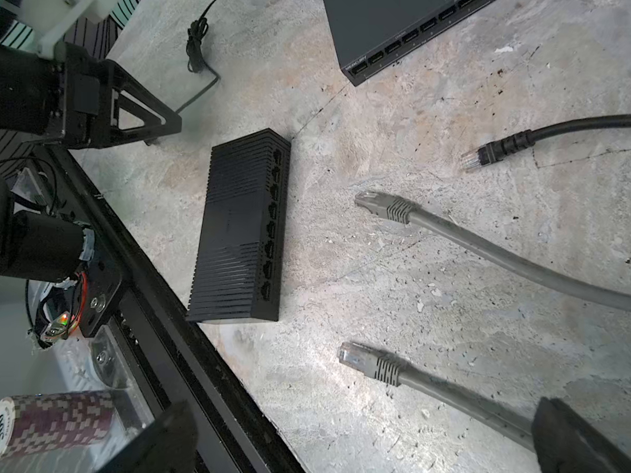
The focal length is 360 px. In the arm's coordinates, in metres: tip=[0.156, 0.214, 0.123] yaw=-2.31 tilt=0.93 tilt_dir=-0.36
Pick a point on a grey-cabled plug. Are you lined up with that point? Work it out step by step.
Grey-cabled plug: at (386, 205)
Where the gripper would land, going straight down: (454, 392)
Error right in the picture ≈ -0.032 m
Error up in the picture ≈ 0.103 m
Picture right, in the arm's axes = (cos(yaw), sin(yaw)) = (cos(-2.31), sin(-2.31)) = (-0.674, -0.739)
Picture up, in the arm's axes = (-sin(yaw), cos(yaw)) = (0.739, -0.674)
Move = error right × picture right + error up × picture up = -0.032 × (-0.674, -0.739) + 0.103 × (0.739, -0.674) = (0.098, -0.046) m
New position = tip + move = (0.156, 0.214) + (0.098, -0.046) = (0.254, 0.168) m
Length of the move = √(0.098² + (-0.046)²) = 0.108 m
Lined up (within 0.02 m)? 0.108 ≥ 0.02, so no
